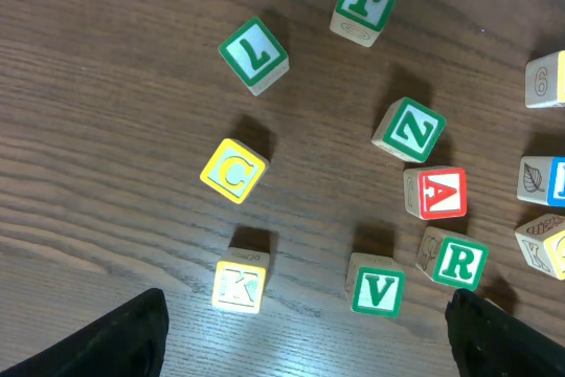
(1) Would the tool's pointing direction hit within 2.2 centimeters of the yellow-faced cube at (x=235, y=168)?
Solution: nope
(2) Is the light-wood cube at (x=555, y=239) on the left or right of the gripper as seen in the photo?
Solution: right
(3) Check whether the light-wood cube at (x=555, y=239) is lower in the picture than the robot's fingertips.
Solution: nope
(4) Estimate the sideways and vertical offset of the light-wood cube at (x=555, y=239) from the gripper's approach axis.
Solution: right by 15.7 centimeters and down by 4.8 centimeters
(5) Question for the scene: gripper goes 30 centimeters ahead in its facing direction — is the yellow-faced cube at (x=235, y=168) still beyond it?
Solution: nope
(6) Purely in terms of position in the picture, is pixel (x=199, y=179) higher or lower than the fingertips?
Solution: higher
